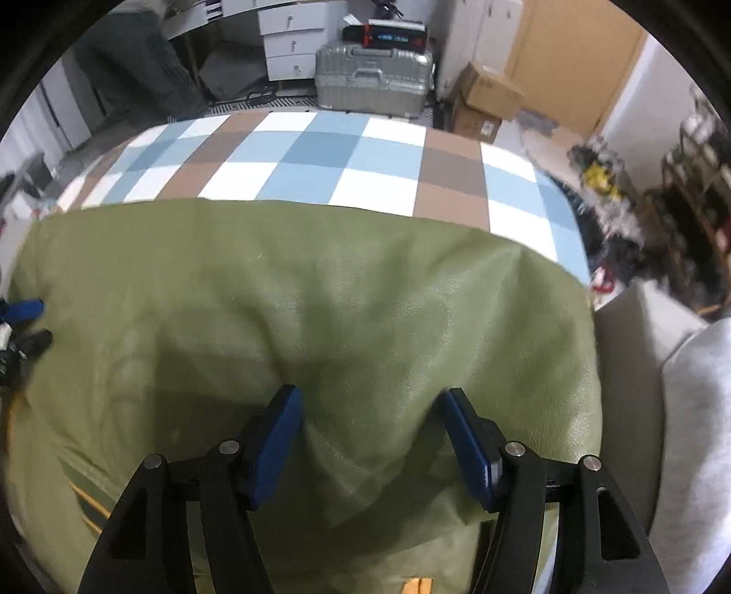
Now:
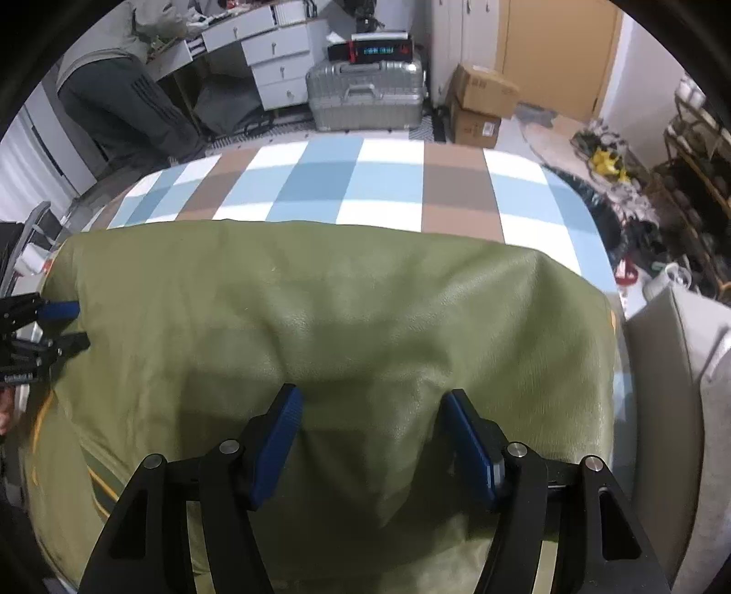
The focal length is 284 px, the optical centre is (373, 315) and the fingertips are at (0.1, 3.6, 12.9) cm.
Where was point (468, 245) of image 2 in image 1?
[456, 233]
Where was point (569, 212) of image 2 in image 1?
[553, 209]
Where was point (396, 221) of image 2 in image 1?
[389, 205]
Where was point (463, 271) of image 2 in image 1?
[452, 259]
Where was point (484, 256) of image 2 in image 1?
[472, 245]
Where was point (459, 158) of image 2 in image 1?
[457, 147]
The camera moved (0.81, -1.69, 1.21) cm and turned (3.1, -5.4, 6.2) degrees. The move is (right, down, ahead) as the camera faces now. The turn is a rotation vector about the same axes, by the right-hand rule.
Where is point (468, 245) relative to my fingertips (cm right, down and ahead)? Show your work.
Match in image 1: (456, 233)
Lens distortion: too large to triangulate
Depth by eye ≈ 14.6 cm
Right of the camera ≈ 5.2 cm
Down from the camera ≈ -3.8 cm
From the fingertips = (right, down, depth) - fingertips = (5.2, -3.8, 14.6) - (0.1, 3.6, 12.9) = (5.1, -7.4, 1.7) cm
Between the fingers? no
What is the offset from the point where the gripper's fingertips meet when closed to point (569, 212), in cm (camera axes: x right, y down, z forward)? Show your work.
Match in image 1: (553, 209)
Lens distortion: too large to triangulate
Depth by eye ≈ 19.2 cm
Right of the camera ≈ 17.2 cm
Down from the camera ≈ -9.0 cm
From the fingertips = (right, down, depth) - fingertips = (17.2, -9.0, 19.2) - (0.1, 3.6, 12.9) = (17.1, -12.6, 6.3) cm
Between the fingers? no
